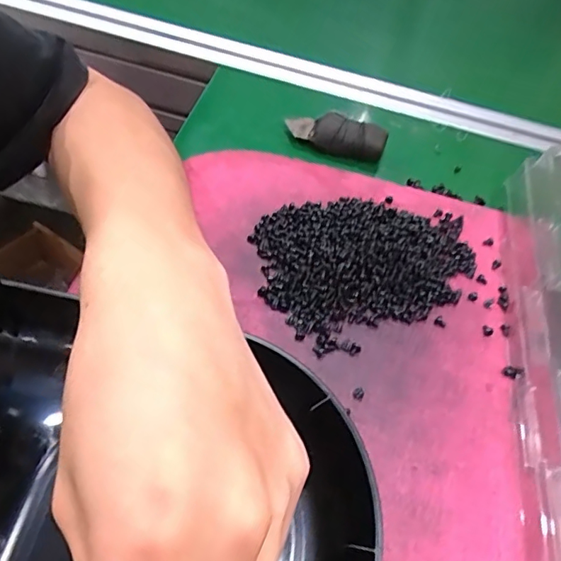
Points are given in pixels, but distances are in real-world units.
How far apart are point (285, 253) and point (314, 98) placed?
172 mm

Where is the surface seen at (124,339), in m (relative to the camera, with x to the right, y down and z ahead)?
(-0.048, 0.018, 0.158)

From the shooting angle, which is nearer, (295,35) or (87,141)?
(87,141)

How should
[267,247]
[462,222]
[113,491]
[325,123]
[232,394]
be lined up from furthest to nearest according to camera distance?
[325,123], [462,222], [267,247], [232,394], [113,491]

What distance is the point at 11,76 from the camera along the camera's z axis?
0.886ft

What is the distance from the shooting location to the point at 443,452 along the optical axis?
0.242 meters

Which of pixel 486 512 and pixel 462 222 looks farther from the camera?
pixel 462 222

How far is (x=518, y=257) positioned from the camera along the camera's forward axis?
1.050 feet

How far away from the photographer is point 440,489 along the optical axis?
232 mm

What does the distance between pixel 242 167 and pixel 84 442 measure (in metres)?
0.230

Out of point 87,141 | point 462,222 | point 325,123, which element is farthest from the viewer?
point 325,123

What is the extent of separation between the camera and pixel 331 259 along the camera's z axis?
28.7 cm

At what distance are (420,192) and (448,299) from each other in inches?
3.52

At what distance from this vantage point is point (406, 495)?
22.8 centimetres

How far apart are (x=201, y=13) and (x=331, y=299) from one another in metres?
0.458

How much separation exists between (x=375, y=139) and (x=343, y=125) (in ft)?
0.083

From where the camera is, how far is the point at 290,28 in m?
1.074

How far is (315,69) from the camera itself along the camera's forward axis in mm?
447

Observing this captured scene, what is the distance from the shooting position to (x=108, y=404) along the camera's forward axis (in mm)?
144

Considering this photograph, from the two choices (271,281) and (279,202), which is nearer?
(271,281)

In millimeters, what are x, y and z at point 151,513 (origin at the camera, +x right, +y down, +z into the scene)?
(-30, 55, 121)

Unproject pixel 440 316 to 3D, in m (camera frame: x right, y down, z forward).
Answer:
(0.089, 0.020, 0.288)

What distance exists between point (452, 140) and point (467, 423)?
242 mm
